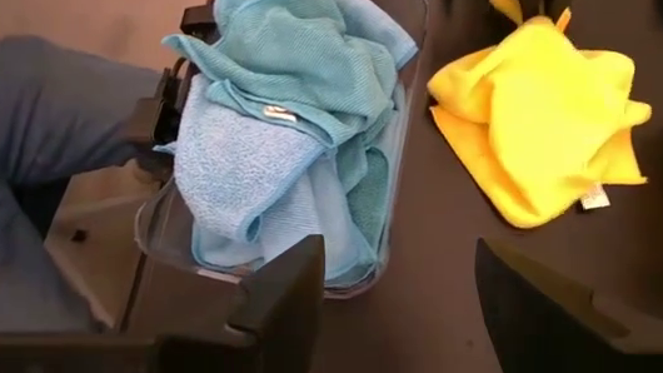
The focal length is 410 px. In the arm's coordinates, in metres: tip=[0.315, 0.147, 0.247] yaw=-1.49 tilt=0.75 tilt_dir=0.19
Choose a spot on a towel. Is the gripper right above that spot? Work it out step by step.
Towel: pixel (552, 142)
Where the gripper would land: (409, 316)
Gap right in the image: about 0.133 m
Gap up in the image: about 0.148 m
Image right, in the arm's axes = (cos(yaw), sin(yaw)) = (cos(-1.49), sin(-1.49)) = (0.081, -0.997)
Image up, in the arm's axes = (-sin(yaw), cos(yaw)) = (0.997, 0.081)
Move = gap right * image right + gap up * image up = 0.133 * (0.081, -0.997) + 0.148 * (0.997, 0.081) = (0.158, -0.121) m
Goal = tip + move = (0.315, 0.147) + (0.158, -0.121) = (0.473, 0.026) m
Distance to move = sqrt(0.158^2 + (-0.121)^2) = 0.199 m
Lined up (within 0.02 m)? 0.199 >= 0.02, so no
